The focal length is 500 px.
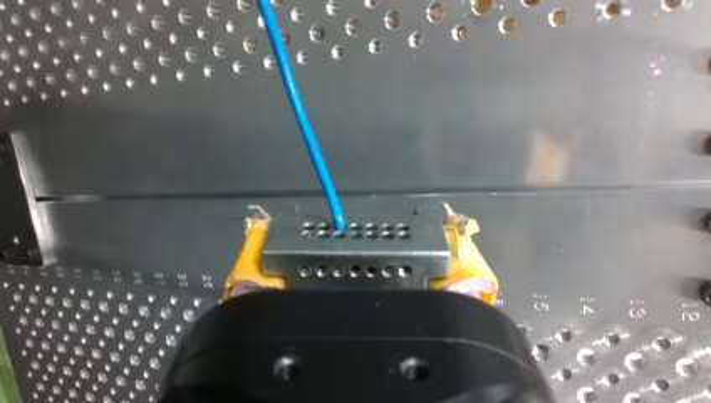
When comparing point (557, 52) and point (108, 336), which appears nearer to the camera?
point (557, 52)

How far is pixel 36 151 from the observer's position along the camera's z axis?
35.6 centimetres

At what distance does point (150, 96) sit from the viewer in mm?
302

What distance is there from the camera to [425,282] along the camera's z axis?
11.4 centimetres

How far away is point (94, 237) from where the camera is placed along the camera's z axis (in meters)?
0.353

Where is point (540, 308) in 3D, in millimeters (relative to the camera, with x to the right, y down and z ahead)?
(88, 47, 238)

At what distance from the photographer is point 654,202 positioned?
20.7 cm

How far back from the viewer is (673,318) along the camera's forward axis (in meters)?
0.215

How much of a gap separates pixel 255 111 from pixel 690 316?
0.228 meters

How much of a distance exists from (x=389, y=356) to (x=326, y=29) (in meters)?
0.206

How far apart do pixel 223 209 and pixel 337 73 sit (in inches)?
4.31

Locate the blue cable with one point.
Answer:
[304, 126]

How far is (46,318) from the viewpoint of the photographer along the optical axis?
0.399 m

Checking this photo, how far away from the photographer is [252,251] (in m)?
0.120

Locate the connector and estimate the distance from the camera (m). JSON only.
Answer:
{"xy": [352, 259], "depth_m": 0.112}

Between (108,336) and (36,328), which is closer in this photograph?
(108,336)

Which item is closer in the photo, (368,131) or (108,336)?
(368,131)

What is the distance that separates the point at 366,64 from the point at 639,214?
138 millimetres

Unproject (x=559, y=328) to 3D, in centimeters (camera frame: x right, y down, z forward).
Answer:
(9.6, 5.6, 23.6)

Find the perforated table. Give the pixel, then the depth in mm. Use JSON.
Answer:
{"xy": [518, 118], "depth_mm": 221}
